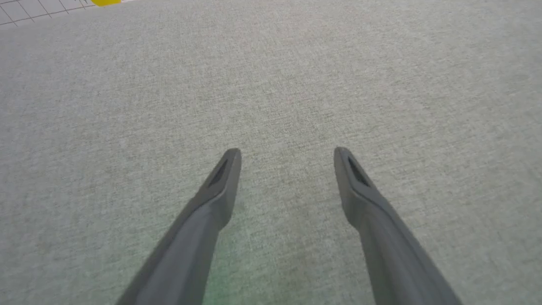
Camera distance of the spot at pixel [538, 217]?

roughly 4.2 inches

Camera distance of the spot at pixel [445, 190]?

roughly 4.5 inches

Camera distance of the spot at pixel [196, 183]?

roughly 4.7 inches

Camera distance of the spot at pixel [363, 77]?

roughly 6.1 inches

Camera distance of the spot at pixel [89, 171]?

roughly 5.0 inches

